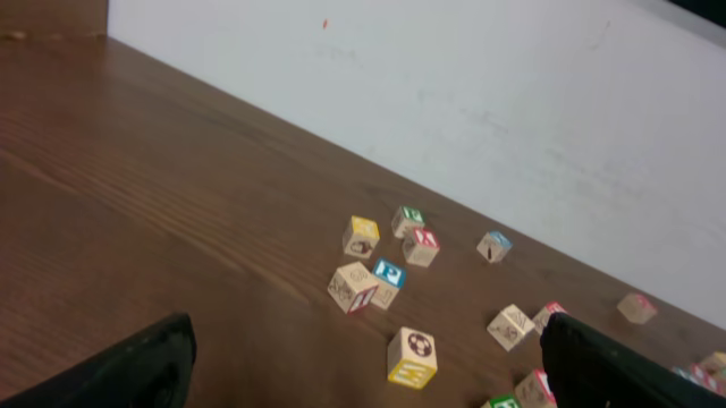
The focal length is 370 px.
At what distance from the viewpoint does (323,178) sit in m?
0.52

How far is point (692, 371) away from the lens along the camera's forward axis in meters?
0.43

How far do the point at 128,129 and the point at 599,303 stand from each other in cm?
67.3

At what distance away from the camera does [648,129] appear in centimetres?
53.2

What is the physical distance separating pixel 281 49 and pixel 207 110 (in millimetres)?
153

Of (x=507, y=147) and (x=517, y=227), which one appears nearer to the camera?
(x=507, y=147)

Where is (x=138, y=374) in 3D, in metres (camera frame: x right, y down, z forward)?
(-0.047, 0.036, 0.076)

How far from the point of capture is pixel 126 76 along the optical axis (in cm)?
53.1

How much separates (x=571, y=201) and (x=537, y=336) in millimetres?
280

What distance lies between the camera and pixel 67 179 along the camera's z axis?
327 mm

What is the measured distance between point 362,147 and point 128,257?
410 mm

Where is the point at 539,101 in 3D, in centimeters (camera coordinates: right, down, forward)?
(25.6, -15.2, 54.3)

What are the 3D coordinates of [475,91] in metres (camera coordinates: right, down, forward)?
(0.165, -0.170, 0.554)

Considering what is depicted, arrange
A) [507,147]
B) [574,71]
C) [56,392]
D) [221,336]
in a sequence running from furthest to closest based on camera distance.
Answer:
1. [507,147]
2. [574,71]
3. [221,336]
4. [56,392]

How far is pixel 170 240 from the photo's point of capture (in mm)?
317

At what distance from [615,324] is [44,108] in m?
0.76

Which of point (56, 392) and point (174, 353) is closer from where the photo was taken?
point (56, 392)

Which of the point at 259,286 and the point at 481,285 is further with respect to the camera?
the point at 481,285

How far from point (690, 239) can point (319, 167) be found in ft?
1.99

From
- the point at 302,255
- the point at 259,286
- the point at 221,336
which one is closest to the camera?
the point at 221,336

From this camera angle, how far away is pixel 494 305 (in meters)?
0.43

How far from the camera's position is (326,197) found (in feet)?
1.56

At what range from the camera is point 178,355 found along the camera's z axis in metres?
0.09
